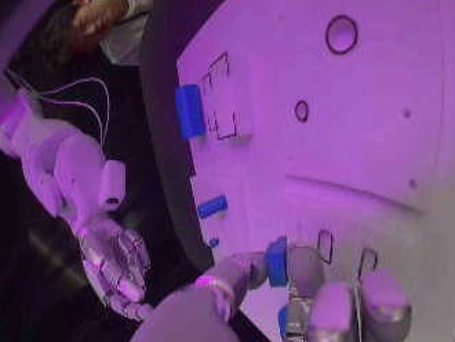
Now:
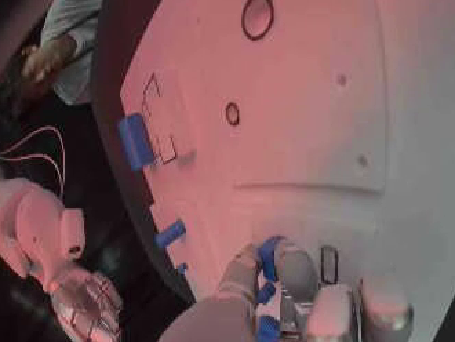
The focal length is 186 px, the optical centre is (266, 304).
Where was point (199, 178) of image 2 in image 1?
[252, 160]
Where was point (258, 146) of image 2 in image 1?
[320, 146]
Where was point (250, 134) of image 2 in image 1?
[315, 133]
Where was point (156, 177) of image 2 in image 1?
[204, 150]
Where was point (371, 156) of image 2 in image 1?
[419, 182]
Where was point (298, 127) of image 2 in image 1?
[361, 140]
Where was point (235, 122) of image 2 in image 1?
[303, 118]
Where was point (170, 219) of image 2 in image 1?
[213, 193]
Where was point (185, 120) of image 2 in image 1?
[248, 103]
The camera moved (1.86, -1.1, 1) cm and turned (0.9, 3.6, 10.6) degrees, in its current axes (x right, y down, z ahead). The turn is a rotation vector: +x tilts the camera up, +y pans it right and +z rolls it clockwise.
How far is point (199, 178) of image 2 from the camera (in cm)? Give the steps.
Match in image 1: (252, 160)
Lens distortion: too large to triangulate
Estimated depth ≈ 15.5 cm
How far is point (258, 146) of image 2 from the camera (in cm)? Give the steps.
Match in image 1: (320, 146)
Lens distortion: too large to triangulate
Estimated depth ≈ 9.7 cm
